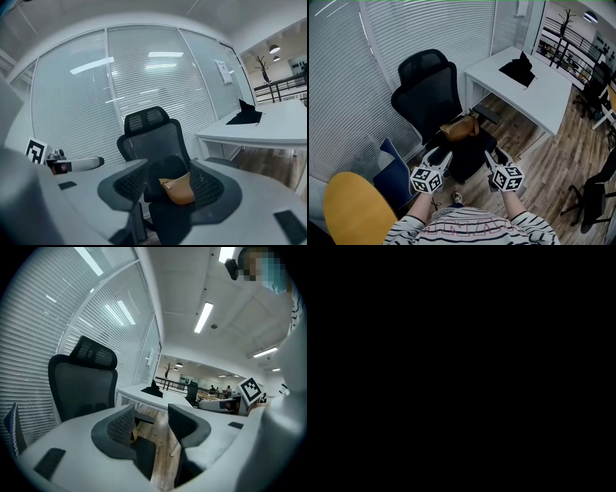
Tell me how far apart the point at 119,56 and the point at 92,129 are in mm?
761

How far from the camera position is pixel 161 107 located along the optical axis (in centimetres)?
82.7

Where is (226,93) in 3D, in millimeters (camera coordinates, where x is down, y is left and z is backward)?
(-451, -1165, -1052)

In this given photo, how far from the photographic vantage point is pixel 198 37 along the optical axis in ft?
3.29

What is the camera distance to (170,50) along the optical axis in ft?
2.88

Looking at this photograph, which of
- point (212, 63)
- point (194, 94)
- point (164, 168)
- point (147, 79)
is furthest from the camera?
point (212, 63)

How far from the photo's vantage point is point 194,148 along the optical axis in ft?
2.90

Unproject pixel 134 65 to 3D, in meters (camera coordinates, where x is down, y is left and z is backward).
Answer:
(-0.568, 0.206, -0.786)

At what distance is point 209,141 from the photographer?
935 mm

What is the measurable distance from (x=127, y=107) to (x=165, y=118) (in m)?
0.36

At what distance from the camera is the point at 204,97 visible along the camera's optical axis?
94.3cm

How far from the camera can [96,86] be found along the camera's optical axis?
70.9cm

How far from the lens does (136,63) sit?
790mm

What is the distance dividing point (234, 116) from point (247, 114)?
0.18m

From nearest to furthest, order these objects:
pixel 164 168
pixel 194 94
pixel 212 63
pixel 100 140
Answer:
pixel 164 168, pixel 100 140, pixel 194 94, pixel 212 63

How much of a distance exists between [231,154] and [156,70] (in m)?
1.68

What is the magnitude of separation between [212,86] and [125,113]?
1.17 meters

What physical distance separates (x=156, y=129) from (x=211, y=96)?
2.918 feet

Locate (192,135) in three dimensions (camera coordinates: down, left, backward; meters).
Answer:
(0.149, -0.411, -0.883)

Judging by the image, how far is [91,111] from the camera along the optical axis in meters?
0.70

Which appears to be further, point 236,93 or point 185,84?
point 236,93

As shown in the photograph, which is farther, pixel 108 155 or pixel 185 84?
pixel 185 84

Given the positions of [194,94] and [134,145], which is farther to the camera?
[194,94]
